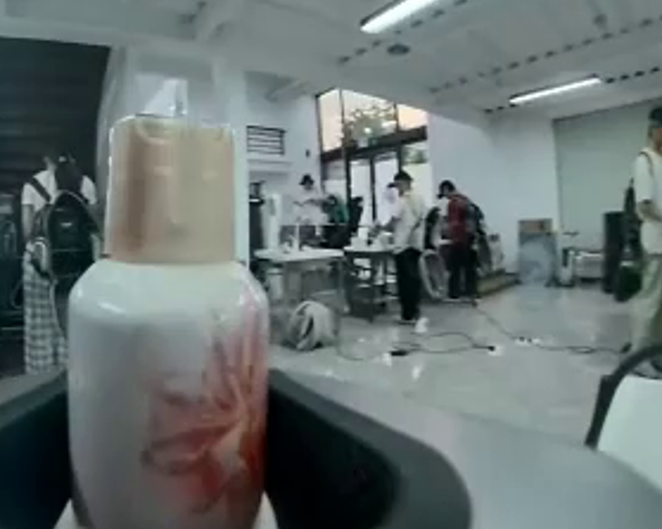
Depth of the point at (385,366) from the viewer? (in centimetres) That's 296.4 centimetres.
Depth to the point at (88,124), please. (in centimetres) Roughly 303.3 centimetres.
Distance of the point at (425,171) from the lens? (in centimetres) Roughly 617.6 centimetres from the viewpoint.
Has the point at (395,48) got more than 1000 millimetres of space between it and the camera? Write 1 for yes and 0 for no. 1
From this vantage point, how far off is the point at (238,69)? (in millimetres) 3036 millimetres from the camera.
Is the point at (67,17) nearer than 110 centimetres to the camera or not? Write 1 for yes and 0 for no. 0
